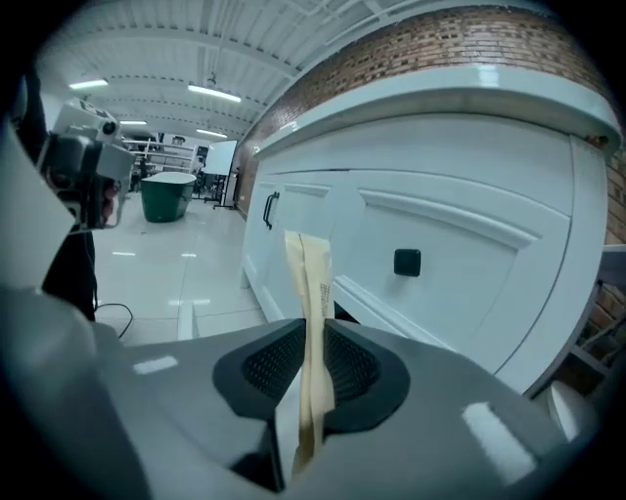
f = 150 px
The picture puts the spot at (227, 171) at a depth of 2968 millimeters.
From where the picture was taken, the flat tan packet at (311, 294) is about 110 millimeters away.
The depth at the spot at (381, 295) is 177 millimeters.
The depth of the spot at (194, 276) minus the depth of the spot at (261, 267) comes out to 232 millimeters.
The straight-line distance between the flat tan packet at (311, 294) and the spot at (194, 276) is 1031 millimeters.
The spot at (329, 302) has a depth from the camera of 114 millimeters.
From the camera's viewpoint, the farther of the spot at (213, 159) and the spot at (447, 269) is the spot at (213, 159).
